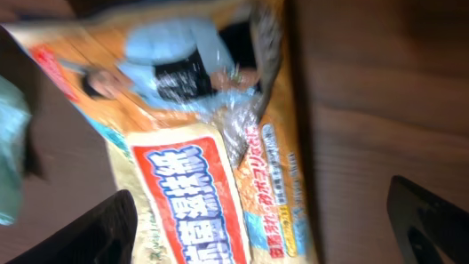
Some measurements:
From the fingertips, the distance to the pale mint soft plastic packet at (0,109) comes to 166 millimetres.
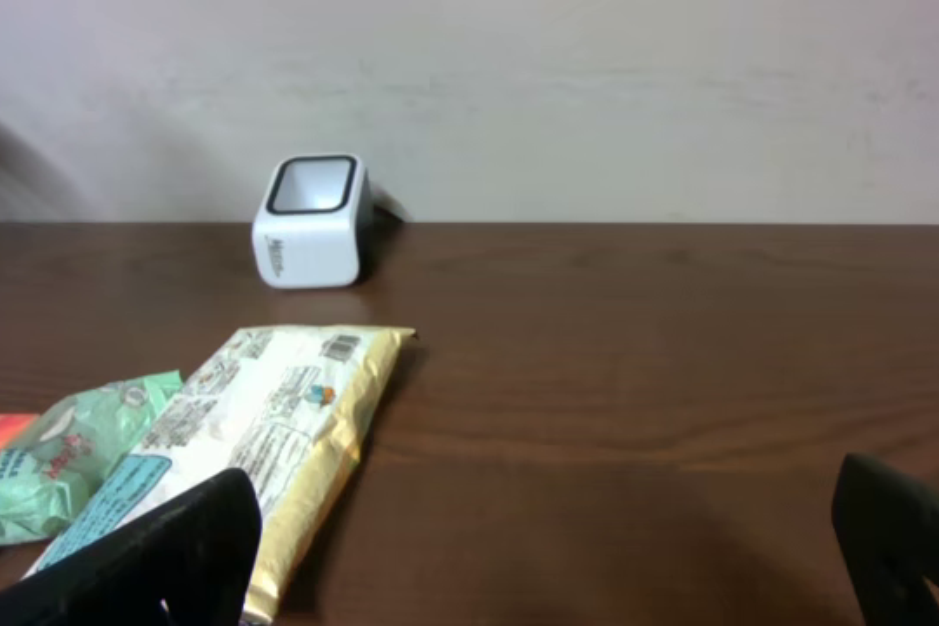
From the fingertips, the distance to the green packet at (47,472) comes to 301 millimetres.
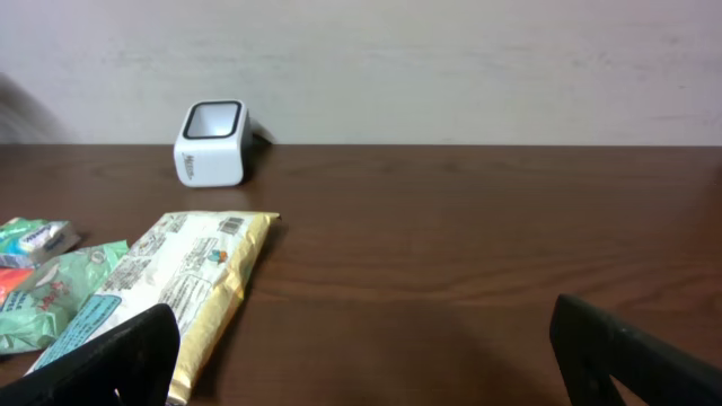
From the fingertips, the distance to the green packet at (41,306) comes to 301 millimetres.
